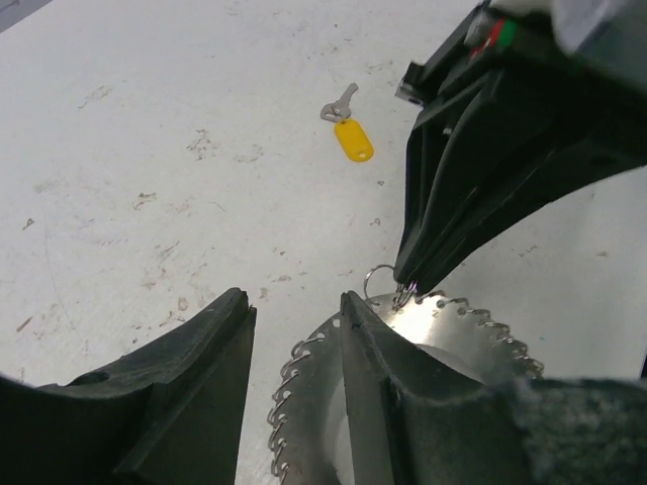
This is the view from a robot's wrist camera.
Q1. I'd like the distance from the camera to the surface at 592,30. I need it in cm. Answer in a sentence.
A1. In camera coordinates, the surface at 592,30 has a depth of 8.6 centimeters.

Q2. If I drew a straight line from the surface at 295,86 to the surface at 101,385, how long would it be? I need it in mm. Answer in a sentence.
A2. In the real scene, the surface at 295,86 and the surface at 101,385 are separated by 383 millimeters, point to point.

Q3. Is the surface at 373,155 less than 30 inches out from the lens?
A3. Yep.

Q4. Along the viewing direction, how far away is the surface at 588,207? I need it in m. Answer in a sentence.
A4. Seen from the camera, the surface at 588,207 lies at a depth of 0.312 meters.

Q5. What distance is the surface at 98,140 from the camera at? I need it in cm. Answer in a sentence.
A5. The distance from the camera to the surface at 98,140 is 39.0 centimeters.

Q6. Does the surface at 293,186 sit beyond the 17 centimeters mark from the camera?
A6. Yep.

